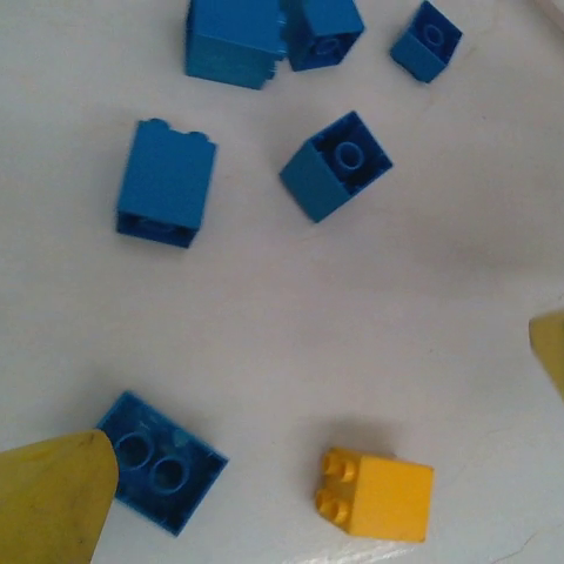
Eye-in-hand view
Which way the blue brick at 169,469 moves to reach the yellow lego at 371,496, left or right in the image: right.
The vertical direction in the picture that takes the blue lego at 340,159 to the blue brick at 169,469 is down.
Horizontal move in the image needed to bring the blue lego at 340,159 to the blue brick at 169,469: left.
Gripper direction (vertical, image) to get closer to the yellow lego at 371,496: down.
